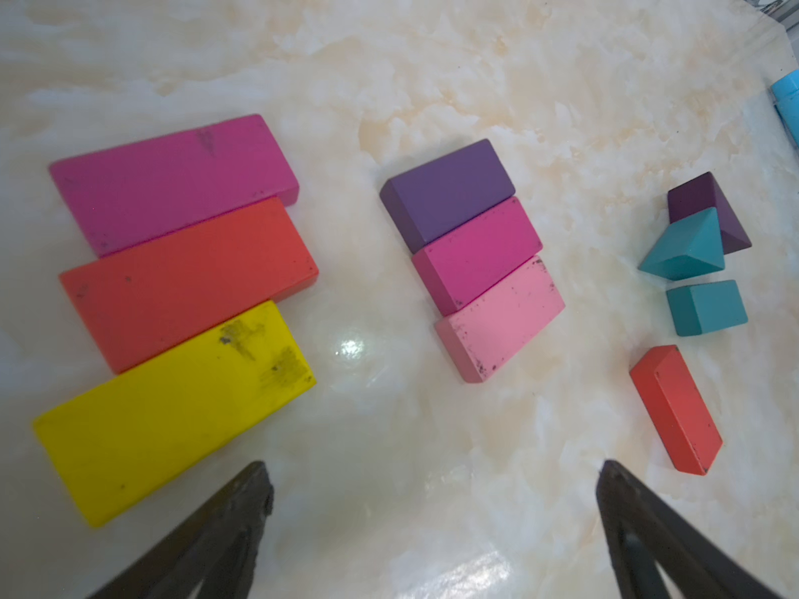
Prompt: closer to the fingers: the teal triangular block at <685, 254> or the red block at <661, 377>
Response: red block

Prompt: how far to the yellow block at <142, 427> from the fingertips
Measure in millimeters. A rough figure will do. Number only.
Response: 79

Prompt: Say whether I should move up or down, in my camera's view, to point at the magenta block at <142, 190>.
Response: up

